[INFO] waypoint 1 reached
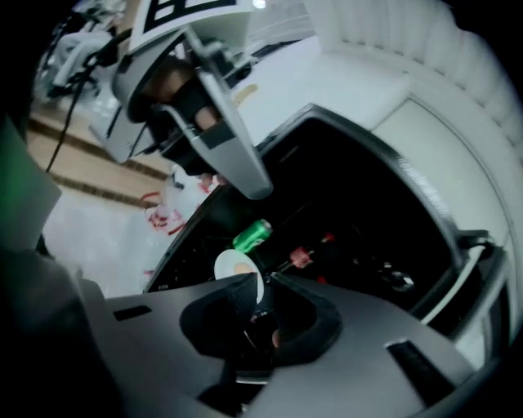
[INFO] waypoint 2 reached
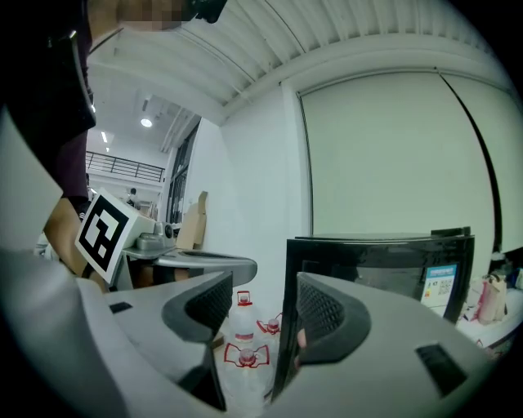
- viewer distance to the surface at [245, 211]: 116 centimetres
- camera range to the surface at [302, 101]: 106 centimetres
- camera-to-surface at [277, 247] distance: 91 centimetres
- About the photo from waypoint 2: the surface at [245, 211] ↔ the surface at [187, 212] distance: 136 centimetres
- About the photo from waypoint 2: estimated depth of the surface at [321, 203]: 88 centimetres
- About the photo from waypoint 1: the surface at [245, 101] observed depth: 119 centimetres
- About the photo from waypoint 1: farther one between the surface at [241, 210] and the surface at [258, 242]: the surface at [258, 242]
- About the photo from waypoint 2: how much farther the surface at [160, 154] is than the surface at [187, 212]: 237 centimetres
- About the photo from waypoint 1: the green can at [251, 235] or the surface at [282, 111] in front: the green can at [251, 235]
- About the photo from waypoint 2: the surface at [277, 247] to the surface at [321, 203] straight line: 46 centimetres
